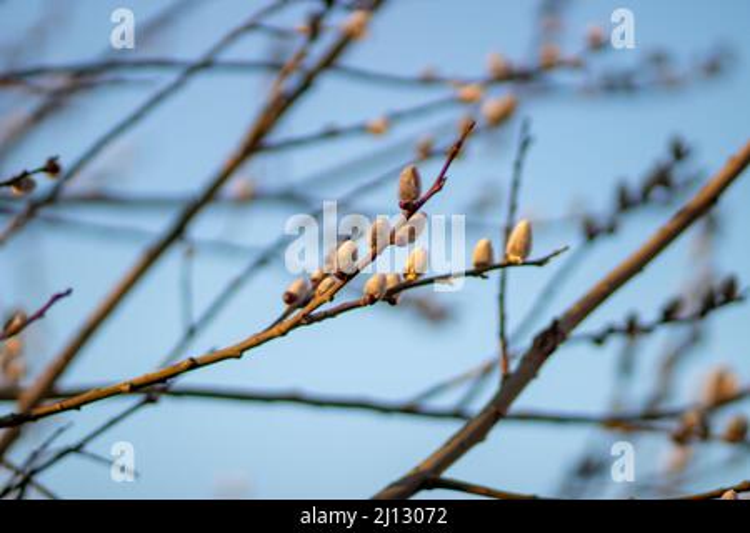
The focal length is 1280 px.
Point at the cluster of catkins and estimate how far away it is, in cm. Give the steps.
Position in the image: (377, 245)
Opposite edges: (289, 305), (424, 214)
Size in the image = √((424 - 289)² + (305 - 214)²) = 163 px
Actual size ≈ 4.9 cm
Distance = focal length · actual size / size in the image = 1280 · 4.9 / 163 = 38.5 cm
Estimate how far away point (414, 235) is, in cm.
38.9
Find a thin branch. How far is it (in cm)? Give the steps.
Position in the image: (507, 234)
Opposite edges: (500, 377), (524, 120)
Size in the image = √((524 - 500)² + (377 - 120)²) = 258 px
Actual size ≈ 9.8 cm
Distance = focal length · actual size / size in the image = 1280 · 9.8 / 258 = 48.6 cm
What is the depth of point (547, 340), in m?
0.483
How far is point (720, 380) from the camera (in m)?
0.605
